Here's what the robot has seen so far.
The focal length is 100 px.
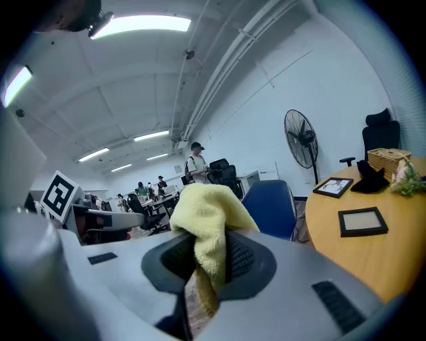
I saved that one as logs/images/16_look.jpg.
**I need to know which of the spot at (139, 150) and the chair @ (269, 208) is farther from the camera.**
The spot at (139, 150).

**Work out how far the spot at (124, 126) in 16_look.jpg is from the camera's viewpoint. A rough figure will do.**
Roughly 2.7 m.

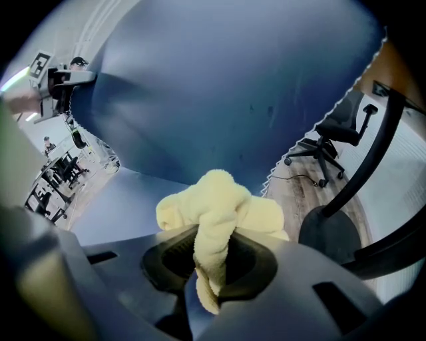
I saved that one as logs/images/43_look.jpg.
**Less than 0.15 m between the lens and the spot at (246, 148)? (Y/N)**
Y.

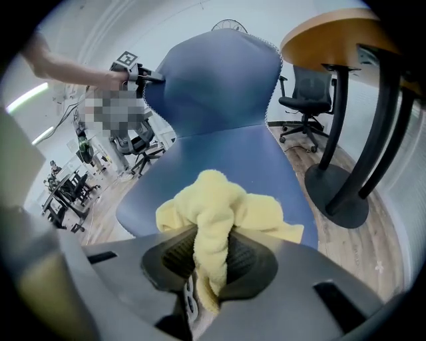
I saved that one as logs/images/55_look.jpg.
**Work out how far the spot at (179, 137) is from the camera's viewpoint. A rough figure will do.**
Roughly 0.4 m.

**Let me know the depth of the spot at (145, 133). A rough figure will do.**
Roughly 1.0 m.

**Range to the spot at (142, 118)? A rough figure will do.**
Roughly 1.0 m.

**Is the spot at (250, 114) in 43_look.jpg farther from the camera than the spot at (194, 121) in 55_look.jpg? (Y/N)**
N.

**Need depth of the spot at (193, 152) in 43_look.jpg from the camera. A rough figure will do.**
Roughly 0.1 m.

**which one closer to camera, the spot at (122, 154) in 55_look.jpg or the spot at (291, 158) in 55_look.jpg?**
The spot at (291, 158) in 55_look.jpg.

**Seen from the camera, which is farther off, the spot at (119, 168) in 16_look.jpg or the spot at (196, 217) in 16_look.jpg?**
The spot at (119, 168) in 16_look.jpg.

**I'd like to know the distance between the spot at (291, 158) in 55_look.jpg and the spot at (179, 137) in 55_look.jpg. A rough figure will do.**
Roughly 0.9 m.

